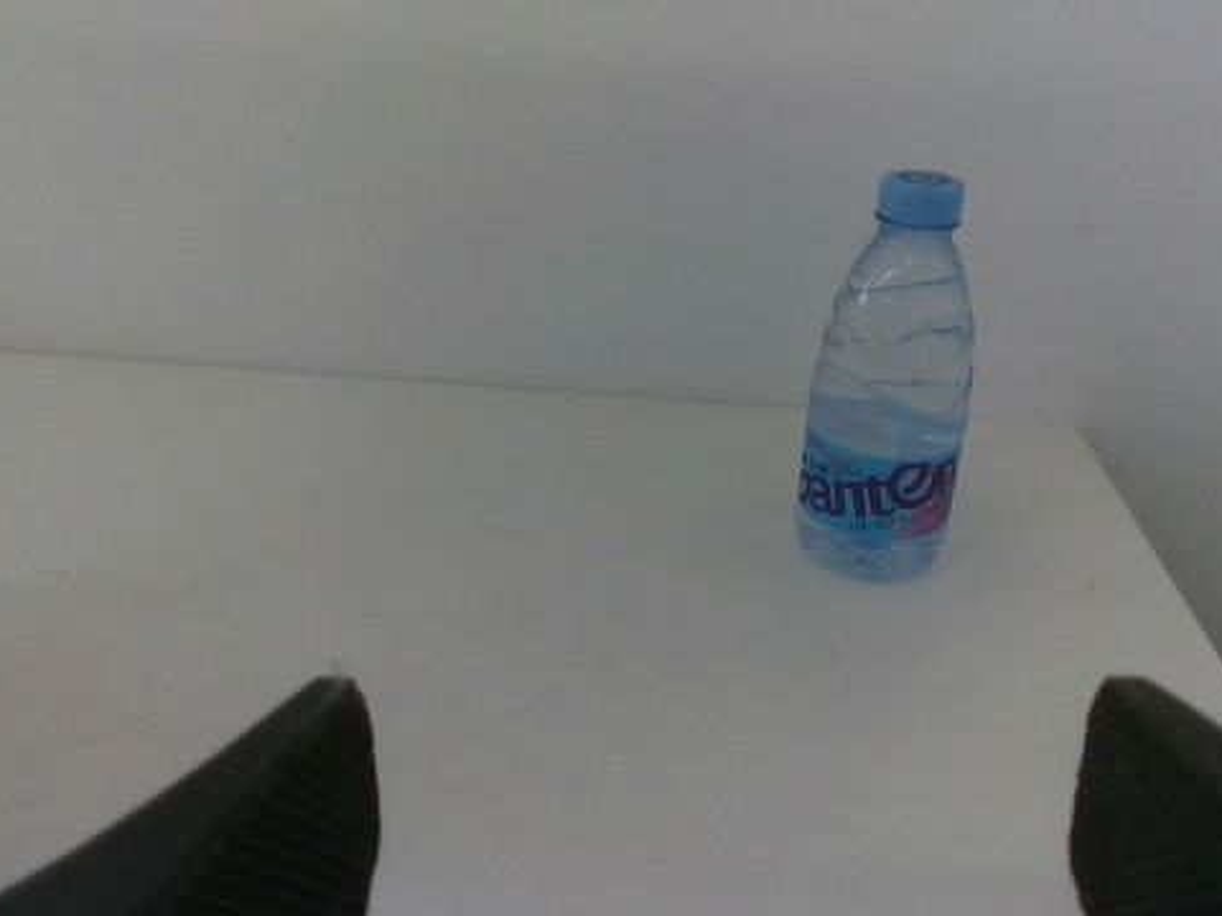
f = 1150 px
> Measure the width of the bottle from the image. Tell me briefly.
It's about 6.1 centimeters across.
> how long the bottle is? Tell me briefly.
Roughly 16.8 centimeters at its longest.
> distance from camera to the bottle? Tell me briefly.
The camera is 44.7 centimeters from the bottle.
